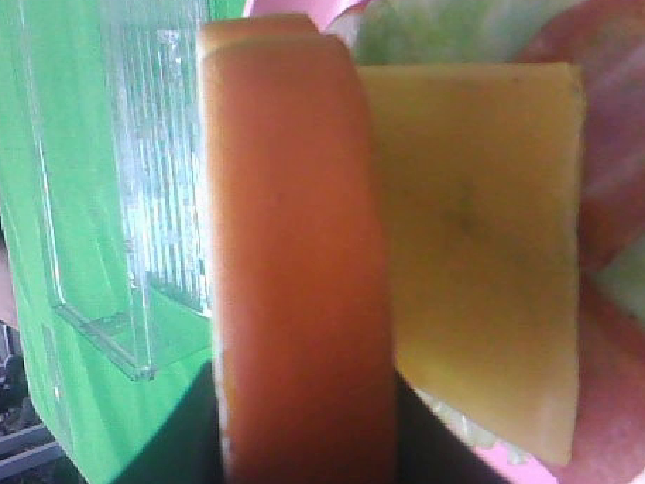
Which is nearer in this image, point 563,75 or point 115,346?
point 563,75

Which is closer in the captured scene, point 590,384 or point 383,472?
point 383,472

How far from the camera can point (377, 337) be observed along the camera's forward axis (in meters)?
0.079

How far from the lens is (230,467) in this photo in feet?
0.256

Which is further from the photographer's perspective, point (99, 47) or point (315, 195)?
point (99, 47)

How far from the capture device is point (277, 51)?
0.079 meters

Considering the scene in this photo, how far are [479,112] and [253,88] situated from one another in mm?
80

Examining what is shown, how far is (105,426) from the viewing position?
514 mm

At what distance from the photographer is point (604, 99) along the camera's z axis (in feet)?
0.431

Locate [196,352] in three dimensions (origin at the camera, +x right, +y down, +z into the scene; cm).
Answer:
(-6.1, 5.3, 33.9)

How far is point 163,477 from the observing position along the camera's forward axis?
0.081 meters

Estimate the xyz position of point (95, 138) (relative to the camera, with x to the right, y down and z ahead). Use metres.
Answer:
(-0.137, -0.062, 0.418)

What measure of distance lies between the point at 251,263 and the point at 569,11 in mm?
92

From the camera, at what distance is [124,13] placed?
350 mm

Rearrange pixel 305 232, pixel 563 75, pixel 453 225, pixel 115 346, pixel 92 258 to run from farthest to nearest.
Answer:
1. pixel 92 258
2. pixel 115 346
3. pixel 453 225
4. pixel 563 75
5. pixel 305 232

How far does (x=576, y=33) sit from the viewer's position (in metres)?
0.133

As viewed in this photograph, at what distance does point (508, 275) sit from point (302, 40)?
0.273ft

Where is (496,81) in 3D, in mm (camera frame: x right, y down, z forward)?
(34, -32, 142)

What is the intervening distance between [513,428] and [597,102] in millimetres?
71

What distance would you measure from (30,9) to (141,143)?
92 mm

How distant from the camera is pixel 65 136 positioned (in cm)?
42.7

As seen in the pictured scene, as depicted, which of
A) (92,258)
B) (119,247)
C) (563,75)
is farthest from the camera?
(92,258)
